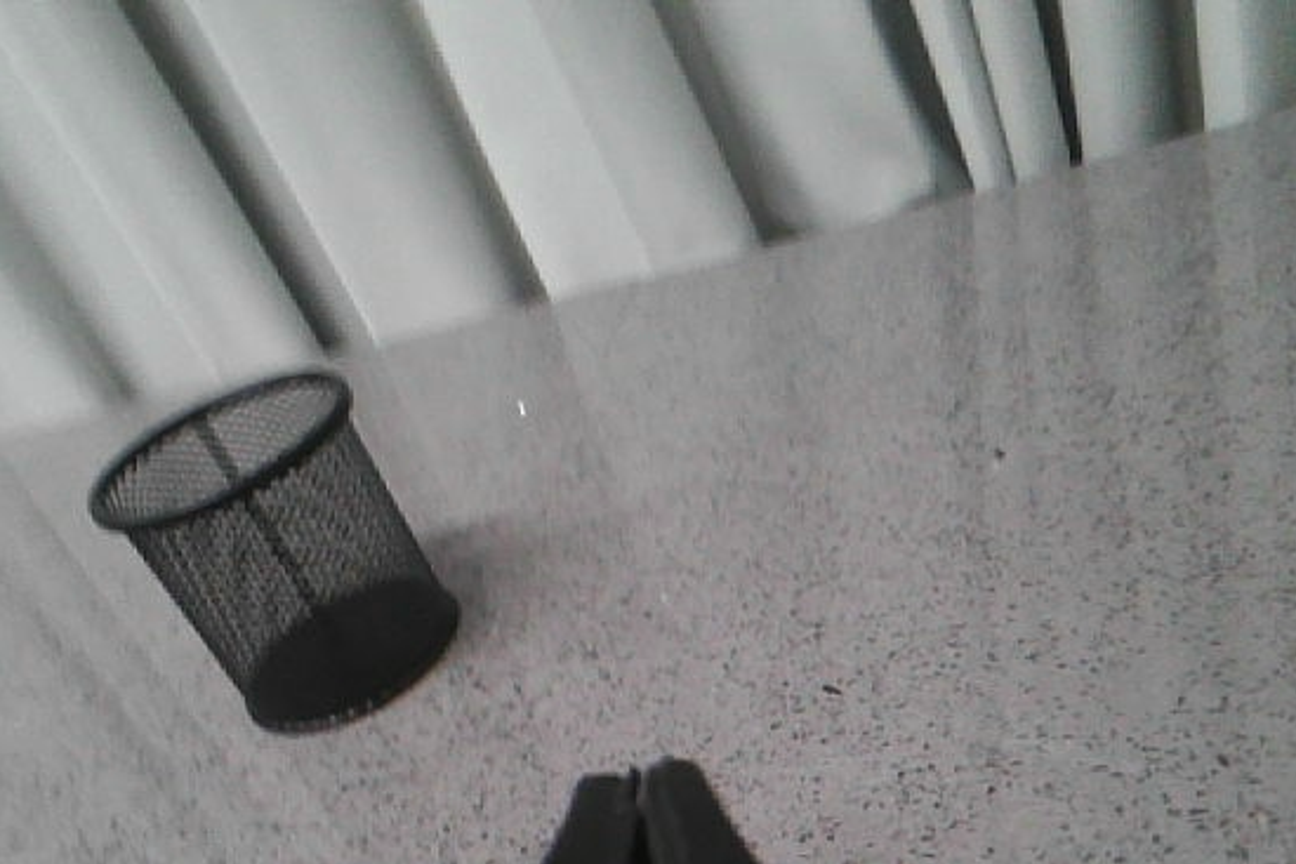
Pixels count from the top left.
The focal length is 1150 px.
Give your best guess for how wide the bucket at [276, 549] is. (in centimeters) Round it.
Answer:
7 cm.
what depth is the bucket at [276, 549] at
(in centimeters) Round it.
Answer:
36 cm.
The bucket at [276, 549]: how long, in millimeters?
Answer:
124 mm.
